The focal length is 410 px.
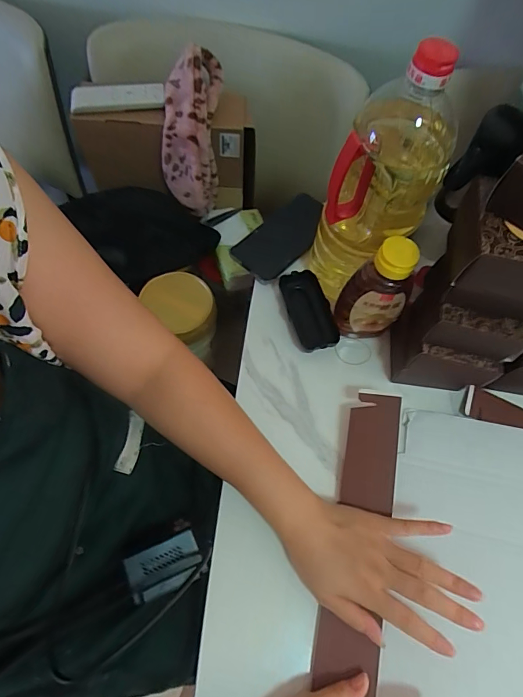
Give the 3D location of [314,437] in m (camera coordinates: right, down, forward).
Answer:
(0.062, 0.105, 0.481)

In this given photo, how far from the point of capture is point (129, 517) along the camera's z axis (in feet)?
1.468

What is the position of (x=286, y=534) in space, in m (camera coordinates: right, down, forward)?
(0.025, 0.183, 0.402)

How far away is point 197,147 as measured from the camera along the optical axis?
0.605 m

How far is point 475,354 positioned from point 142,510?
398 millimetres

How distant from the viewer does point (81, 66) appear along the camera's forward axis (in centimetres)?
66.4

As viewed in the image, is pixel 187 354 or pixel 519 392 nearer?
pixel 187 354

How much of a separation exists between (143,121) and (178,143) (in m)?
0.060

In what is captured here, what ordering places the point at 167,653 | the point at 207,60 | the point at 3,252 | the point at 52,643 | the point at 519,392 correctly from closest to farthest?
the point at 3,252 < the point at 52,643 < the point at 167,653 < the point at 519,392 < the point at 207,60

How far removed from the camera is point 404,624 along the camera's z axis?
36.3cm

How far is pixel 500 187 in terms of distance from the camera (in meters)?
0.323

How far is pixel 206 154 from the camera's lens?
24.19 inches

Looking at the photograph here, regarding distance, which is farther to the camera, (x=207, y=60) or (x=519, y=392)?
(x=207, y=60)

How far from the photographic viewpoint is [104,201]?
64.5 centimetres

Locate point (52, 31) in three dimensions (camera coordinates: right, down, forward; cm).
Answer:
(-33.0, -50.1, 64.7)

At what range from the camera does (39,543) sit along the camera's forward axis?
361mm

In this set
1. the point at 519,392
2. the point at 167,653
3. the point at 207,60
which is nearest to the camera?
the point at 167,653

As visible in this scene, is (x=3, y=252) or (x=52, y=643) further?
(x=52, y=643)

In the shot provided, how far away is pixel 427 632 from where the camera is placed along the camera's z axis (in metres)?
0.360

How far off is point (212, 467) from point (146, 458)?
91 mm

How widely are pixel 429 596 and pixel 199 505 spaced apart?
257 mm

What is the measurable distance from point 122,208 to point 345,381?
449 millimetres

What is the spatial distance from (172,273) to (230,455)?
14.65 inches
